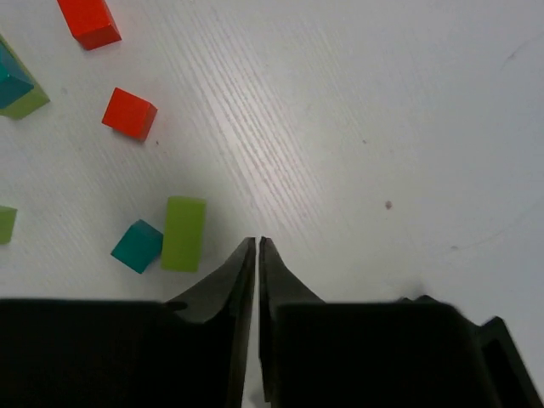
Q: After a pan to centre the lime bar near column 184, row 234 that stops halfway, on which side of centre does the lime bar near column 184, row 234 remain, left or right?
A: left
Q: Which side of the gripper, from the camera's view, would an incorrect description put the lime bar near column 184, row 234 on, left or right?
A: right
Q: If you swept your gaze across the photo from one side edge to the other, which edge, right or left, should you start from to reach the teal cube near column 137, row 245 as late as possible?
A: right
